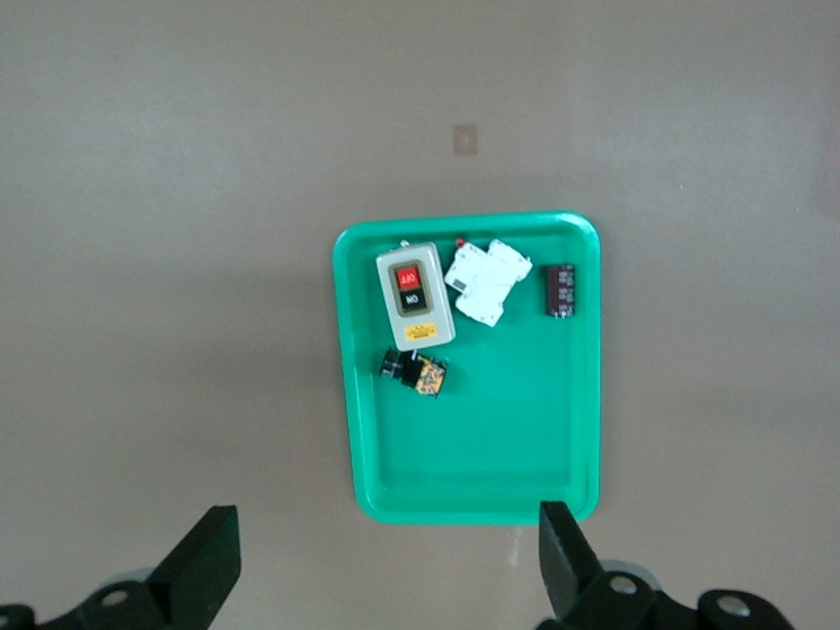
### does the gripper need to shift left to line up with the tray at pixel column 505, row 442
no

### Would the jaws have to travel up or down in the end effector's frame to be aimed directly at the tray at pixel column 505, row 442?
down

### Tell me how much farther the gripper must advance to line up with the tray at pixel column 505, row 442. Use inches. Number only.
15.2

